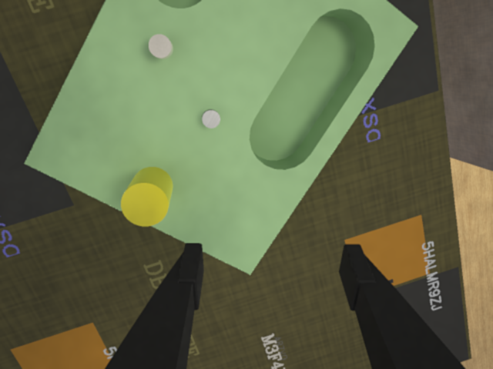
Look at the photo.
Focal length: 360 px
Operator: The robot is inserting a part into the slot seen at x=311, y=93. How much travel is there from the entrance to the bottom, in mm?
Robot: 26 millimetres
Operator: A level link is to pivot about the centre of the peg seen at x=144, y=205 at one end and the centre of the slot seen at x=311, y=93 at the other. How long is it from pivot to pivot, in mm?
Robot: 110 millimetres
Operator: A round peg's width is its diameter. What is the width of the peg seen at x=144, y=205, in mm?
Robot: 24 millimetres
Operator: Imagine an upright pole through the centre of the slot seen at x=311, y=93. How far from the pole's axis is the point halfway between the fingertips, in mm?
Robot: 66 millimetres
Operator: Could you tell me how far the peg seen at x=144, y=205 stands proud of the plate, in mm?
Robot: 34 millimetres
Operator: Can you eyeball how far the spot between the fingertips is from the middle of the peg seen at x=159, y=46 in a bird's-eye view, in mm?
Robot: 86 millimetres
